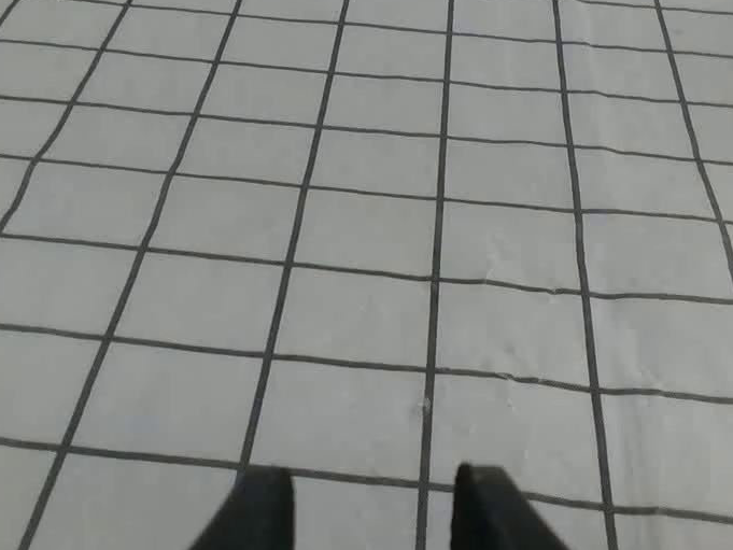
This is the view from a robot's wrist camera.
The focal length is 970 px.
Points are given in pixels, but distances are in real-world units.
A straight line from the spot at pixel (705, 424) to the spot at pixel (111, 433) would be 6 in long.
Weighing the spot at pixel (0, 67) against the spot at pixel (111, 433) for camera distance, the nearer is the spot at pixel (111, 433).
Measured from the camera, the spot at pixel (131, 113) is 15 in away.
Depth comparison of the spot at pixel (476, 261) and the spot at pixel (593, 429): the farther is the spot at pixel (476, 261).
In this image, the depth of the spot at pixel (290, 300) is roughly 12 in.
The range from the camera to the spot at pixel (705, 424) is 11 in.
